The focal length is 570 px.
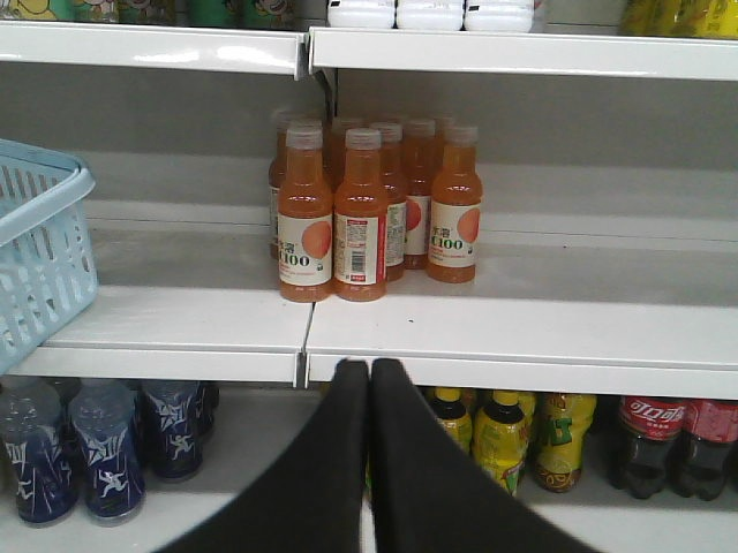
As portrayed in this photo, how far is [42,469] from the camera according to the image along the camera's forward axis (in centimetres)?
69.7

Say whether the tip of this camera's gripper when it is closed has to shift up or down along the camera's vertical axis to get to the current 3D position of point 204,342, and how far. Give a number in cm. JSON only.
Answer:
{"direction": "down", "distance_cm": 5.3}

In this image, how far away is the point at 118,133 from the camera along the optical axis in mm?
833

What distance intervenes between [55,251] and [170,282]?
0.159m

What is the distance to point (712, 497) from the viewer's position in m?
0.786

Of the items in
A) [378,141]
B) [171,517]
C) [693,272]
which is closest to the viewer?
[378,141]

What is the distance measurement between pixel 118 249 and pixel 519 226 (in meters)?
0.585

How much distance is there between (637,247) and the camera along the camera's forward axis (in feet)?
2.873

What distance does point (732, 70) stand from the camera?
1.485 feet

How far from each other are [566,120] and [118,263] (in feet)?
2.126

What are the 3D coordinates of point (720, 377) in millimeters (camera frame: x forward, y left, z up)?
(566, -348, -115)

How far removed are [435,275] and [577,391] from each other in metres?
0.236

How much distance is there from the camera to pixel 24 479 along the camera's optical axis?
27.31 inches

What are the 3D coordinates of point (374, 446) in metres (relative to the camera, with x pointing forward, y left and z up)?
(0.100, -0.001, -0.033)

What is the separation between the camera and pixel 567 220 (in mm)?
869

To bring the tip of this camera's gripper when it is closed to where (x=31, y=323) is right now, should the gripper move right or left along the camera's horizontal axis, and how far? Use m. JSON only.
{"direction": "left", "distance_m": 0.317}

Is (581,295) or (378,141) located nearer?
(378,141)

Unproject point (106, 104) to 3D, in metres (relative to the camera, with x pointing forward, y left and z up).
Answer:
(0.818, 0.370, 0.223)

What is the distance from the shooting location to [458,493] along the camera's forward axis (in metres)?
0.071

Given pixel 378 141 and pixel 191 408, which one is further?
pixel 191 408

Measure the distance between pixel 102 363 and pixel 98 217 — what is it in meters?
0.381

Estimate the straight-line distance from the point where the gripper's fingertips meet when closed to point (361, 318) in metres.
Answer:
0.516

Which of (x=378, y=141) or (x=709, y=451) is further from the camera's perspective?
(x=709, y=451)

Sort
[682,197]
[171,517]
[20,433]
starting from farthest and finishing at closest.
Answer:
[682,197], [171,517], [20,433]

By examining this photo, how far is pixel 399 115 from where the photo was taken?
30.49 inches

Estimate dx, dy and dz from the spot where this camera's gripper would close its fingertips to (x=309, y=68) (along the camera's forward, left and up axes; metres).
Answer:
(0.336, 0.045, 0.183)

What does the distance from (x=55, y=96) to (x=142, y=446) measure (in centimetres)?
50.5
